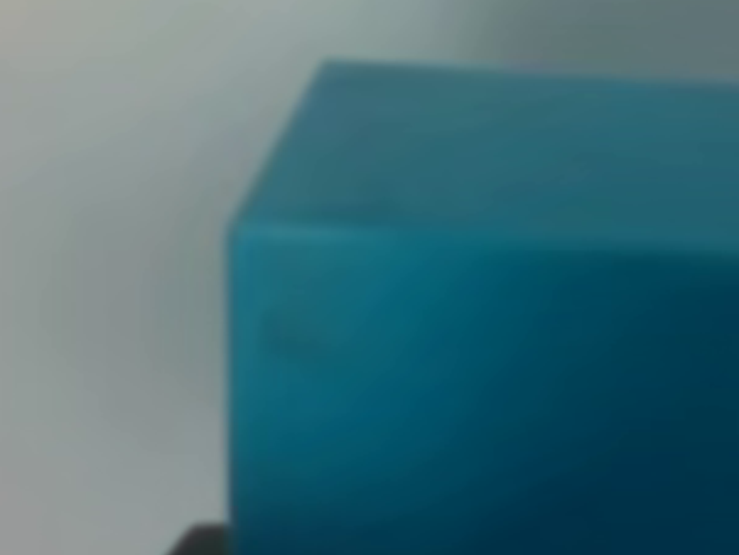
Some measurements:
Query: What's the z-distance of the spot at (42, 121) from the camera?
[A] 0.551 m
[B] 0.315 m
[C] 0.103 m
[D] 0.180 m
Result: D
Query: From this vantage point, how far off is the spot at (200, 202)?
[A] 0.096 m
[B] 0.049 m
[C] 0.186 m
[D] 0.361 m
Result: C
Query: Where along the depth axis is the spot at (293, 28), counting from the camera?
[A] 0.176 m
[B] 0.116 m
Result: A
Query: Please tell me the depth of the spot at (254, 124) as seen from the camera.
[A] 0.103 m
[B] 0.181 m
[C] 0.560 m
[D] 0.319 m
Result: B
Query: In terms of distance to the camera, which is greater: the spot at (123, 492) or the spot at (610, 1)?
[A] the spot at (610, 1)
[B] the spot at (123, 492)
Result: B
